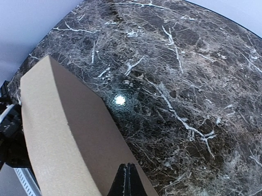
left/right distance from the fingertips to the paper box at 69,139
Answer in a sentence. That's 5.2 cm left.
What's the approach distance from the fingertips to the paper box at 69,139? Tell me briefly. The paper box at 69,139: 2.6 cm.
